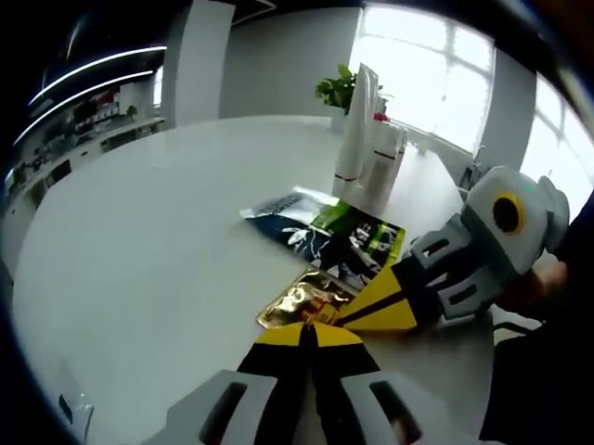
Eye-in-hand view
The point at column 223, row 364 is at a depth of 9.2 centimetres.
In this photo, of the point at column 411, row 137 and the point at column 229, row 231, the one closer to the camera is the point at column 229, row 231.
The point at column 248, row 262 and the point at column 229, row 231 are 4.7 centimetres apart.
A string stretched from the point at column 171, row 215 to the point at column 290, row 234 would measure 14.5 centimetres.
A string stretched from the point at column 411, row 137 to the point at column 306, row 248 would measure 227.4 centimetres.
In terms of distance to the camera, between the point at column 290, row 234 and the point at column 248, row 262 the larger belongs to the point at column 290, row 234.
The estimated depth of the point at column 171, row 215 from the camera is 19.2 centimetres.
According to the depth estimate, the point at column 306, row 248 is 17.8 centimetres from the camera.
